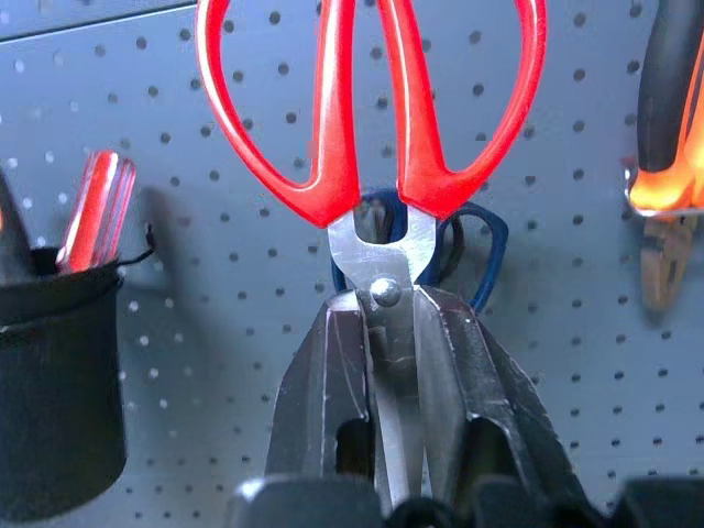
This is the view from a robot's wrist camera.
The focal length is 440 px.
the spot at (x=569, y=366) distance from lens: 9.9 inches
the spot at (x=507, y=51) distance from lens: 8.1 inches
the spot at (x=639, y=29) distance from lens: 7.8 inches
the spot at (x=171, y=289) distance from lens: 10.4 inches
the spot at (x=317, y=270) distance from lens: 9.8 inches
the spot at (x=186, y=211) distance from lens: 9.7 inches
